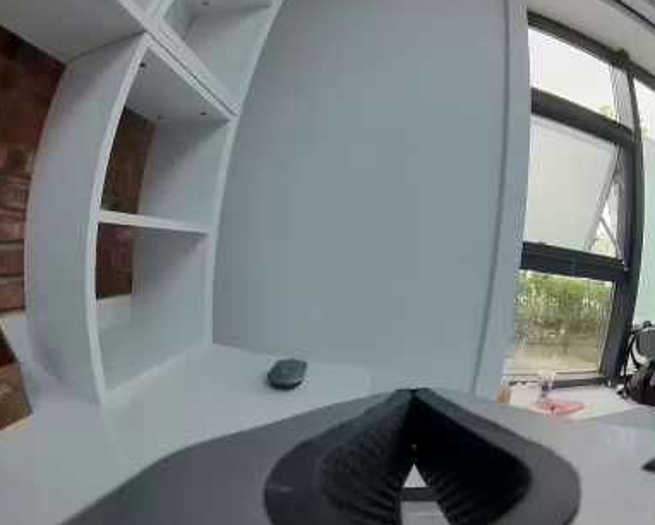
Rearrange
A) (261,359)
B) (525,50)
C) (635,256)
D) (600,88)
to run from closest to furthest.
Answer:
(261,359) < (525,50) < (635,256) < (600,88)

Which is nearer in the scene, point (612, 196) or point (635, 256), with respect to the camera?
point (635, 256)

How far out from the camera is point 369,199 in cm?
83.2

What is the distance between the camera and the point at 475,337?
76.9 centimetres

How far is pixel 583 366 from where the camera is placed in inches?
37.51

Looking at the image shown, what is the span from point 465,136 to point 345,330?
31.25 inches

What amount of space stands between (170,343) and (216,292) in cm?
37.3

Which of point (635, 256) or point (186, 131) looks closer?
point (186, 131)

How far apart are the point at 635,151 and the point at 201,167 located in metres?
2.131

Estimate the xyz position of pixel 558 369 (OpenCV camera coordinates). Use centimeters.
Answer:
(122.4, 62.1, 99.1)

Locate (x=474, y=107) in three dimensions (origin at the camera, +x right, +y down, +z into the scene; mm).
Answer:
(494, -575, 747)

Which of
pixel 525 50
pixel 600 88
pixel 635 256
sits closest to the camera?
pixel 525 50

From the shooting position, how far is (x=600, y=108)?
35.28 inches

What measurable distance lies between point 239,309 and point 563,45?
2402mm

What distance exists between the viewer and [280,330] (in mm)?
906

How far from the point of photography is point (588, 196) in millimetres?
941

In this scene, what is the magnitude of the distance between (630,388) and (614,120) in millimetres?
1652

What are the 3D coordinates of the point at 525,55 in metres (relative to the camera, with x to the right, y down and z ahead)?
(0.732, -0.869, 0.674)

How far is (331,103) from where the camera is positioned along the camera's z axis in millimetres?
852

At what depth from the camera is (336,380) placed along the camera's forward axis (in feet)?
1.568

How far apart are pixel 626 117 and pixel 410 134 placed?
1.654m

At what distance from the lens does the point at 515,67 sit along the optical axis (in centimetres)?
68.8

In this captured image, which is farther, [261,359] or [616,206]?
[616,206]
